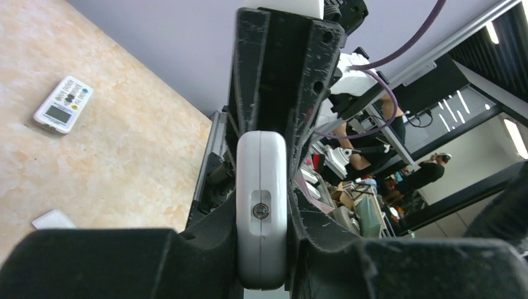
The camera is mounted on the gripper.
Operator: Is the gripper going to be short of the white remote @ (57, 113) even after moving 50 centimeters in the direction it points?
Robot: nope
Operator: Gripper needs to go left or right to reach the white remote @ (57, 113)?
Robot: left
